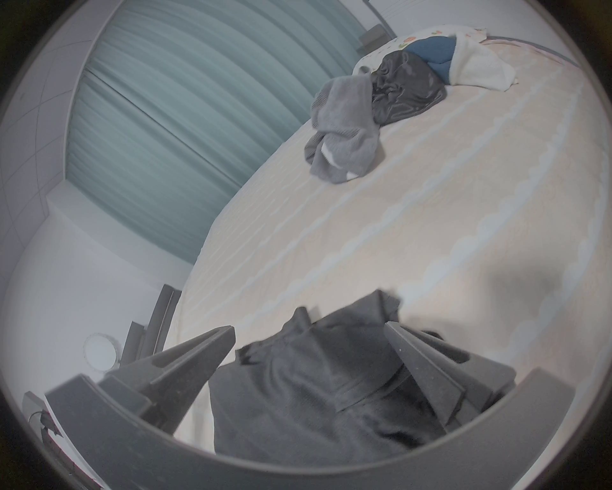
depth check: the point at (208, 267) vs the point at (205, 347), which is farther point at (208, 267)
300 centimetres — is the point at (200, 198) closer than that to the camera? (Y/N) Y.
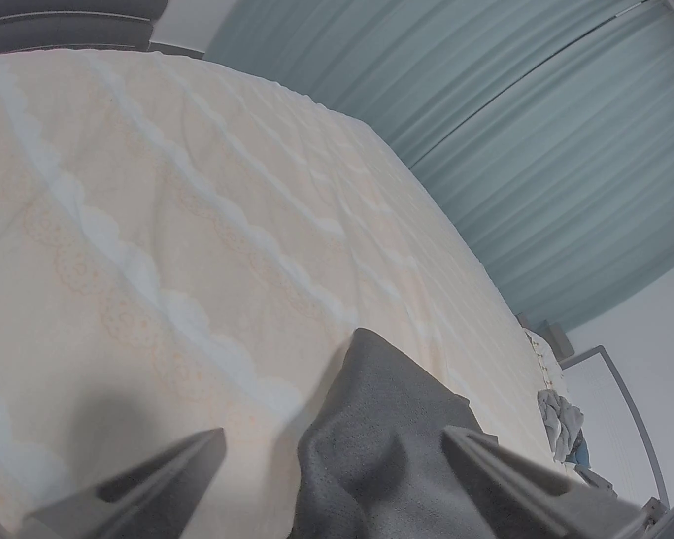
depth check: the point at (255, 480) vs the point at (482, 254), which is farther point at (482, 254)
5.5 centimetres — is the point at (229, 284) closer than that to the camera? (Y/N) N.
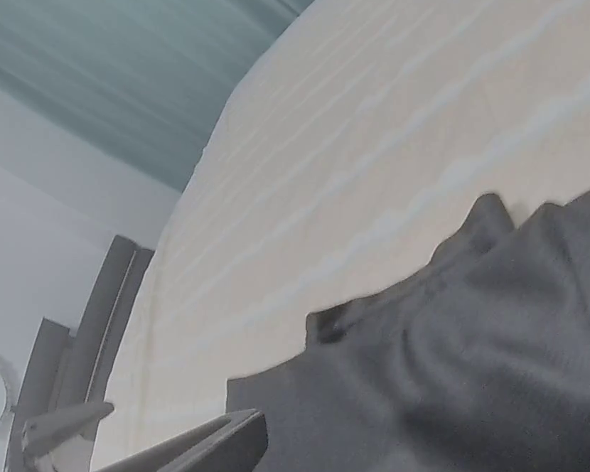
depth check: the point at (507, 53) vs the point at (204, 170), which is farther point at (204, 170)
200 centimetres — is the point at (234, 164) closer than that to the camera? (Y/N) Y.
